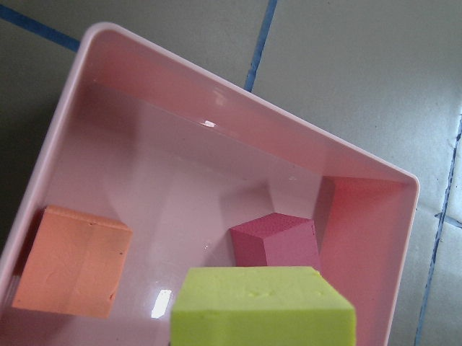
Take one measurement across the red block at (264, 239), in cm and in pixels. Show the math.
Real span ≈ 8.3 cm
Edges: (232, 238), (316, 242)
Span in pixels = √((316 − 232)² + (242 − 238)²) = 84 px
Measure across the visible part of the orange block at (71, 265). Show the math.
Real span ≈ 5.8 cm
Edges: (30, 254), (119, 278)
Span in pixels = √((119 − 30)² + (278 − 254)²) = 92 px
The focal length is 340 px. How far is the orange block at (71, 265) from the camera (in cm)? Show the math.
Distance = focal length × real span / span in pixels = 340 × 5.8 / 92 = 21.4 cm
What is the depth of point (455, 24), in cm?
54.3
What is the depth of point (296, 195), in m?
0.385
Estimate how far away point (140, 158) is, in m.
0.299
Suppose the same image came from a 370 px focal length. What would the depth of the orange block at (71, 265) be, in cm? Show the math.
Distance = focal length × real span / span in pixels = 370 × 5.8 / 92 = 23.3 cm
